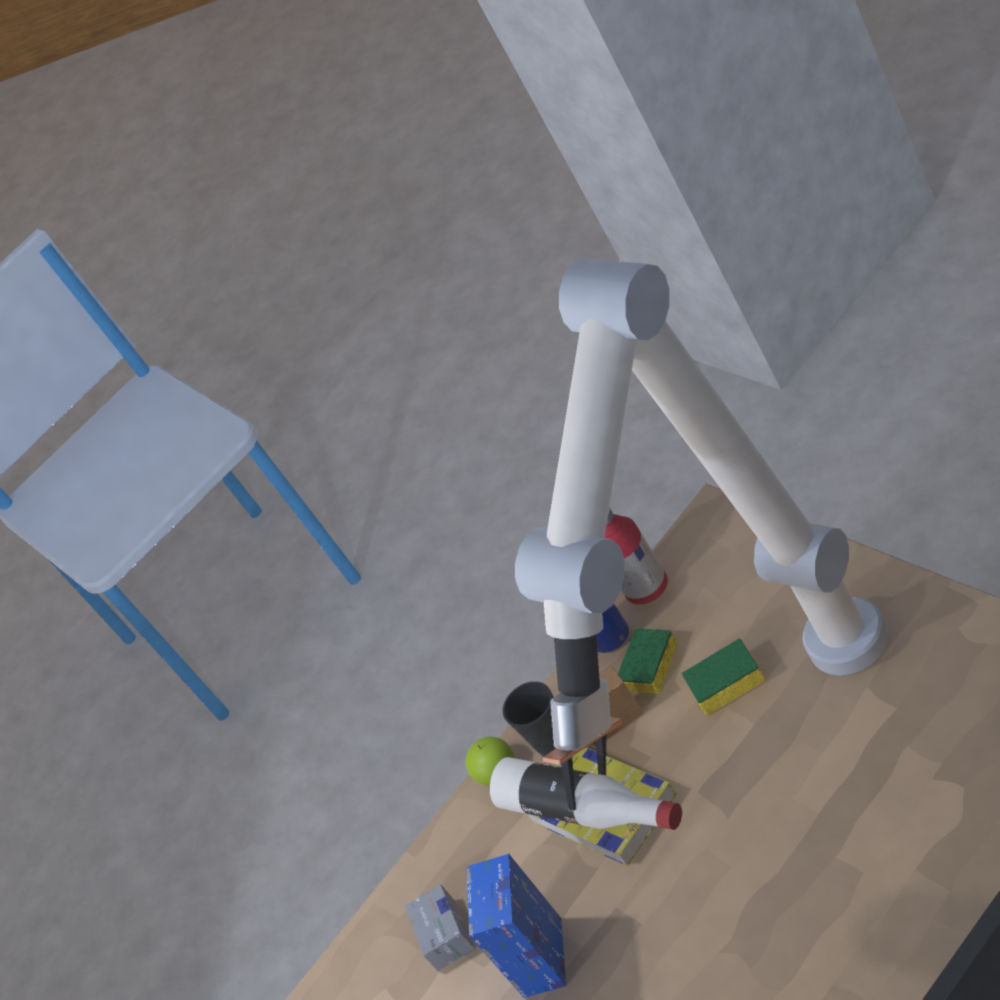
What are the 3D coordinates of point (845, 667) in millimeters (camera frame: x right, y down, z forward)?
(453, 220, 2847)

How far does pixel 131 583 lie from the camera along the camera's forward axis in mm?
4710

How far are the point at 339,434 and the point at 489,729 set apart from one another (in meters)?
0.985

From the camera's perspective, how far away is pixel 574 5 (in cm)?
360.7

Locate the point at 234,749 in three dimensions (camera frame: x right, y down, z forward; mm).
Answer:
(-519, 488, 4246)

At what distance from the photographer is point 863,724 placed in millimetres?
2801

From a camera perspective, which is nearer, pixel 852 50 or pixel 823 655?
pixel 823 655

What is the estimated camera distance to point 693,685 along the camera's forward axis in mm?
2918

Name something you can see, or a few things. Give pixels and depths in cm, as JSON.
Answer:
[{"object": "bottle", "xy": [590, 797], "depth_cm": 244.1}]

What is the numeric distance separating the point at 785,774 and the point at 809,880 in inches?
6.54

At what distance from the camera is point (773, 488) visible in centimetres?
263.1

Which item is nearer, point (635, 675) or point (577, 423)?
point (577, 423)

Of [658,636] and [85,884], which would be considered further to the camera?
[85,884]

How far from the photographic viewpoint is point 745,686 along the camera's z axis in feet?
9.540

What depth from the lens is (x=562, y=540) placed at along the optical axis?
2371 mm

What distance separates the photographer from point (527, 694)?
2.963m

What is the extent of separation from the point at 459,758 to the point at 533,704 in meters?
1.029

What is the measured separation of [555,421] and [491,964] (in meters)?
1.815
